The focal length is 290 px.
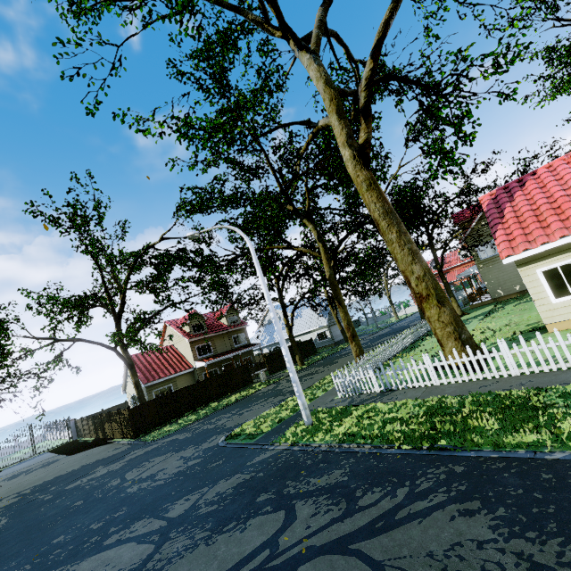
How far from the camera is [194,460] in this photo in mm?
11172

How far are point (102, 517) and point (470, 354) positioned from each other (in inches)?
496

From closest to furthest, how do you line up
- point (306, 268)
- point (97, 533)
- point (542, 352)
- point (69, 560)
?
point (69, 560)
point (97, 533)
point (542, 352)
point (306, 268)

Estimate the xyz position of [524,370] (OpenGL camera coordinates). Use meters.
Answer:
(6.98, -2.49, -8.35)

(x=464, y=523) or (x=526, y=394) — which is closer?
(x=464, y=523)

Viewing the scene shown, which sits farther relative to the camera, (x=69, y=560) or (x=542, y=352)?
(x=542, y=352)

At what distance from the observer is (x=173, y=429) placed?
62.3ft

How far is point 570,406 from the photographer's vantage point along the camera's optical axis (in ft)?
19.9

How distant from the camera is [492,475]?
4.93 m

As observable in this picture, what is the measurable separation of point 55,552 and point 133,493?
248cm

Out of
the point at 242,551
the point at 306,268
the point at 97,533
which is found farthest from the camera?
the point at 306,268

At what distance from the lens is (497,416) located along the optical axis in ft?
21.2

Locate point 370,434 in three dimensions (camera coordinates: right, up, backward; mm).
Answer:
(2379, -4148, -7973)

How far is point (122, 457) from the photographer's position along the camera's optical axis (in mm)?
16156

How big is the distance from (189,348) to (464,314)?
27097 mm

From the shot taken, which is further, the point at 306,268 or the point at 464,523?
the point at 306,268

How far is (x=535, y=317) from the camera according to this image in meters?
14.6

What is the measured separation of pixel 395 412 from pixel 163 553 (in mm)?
6901

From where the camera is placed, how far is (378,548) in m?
4.24

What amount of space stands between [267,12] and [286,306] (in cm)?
2285

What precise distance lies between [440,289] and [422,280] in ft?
2.45

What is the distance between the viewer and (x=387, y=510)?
495cm

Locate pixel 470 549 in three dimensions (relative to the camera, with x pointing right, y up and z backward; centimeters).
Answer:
(243, -346, -374)
